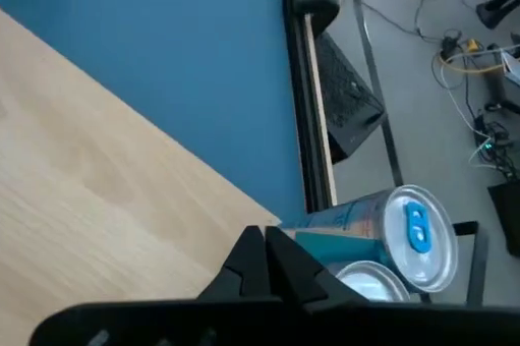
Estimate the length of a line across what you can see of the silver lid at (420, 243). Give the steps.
Actual size ≈ 5.0 cm
Edge pixels: (403, 187), (436, 291)
Size in pixels = √((436 − 403)² + (291 − 187)²) = 109 px
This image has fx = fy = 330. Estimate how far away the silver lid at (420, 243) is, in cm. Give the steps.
Distance = focal length × actual size / size in pixels = 330 × 5.0 / 109 = 15.1 cm
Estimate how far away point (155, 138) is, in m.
0.261
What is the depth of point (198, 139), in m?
0.313
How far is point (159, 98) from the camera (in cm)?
30.8
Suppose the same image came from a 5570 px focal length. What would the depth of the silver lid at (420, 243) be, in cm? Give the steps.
Distance = focal length × actual size / size in pixels = 5570 × 5.0 / 109 = 255.5 cm
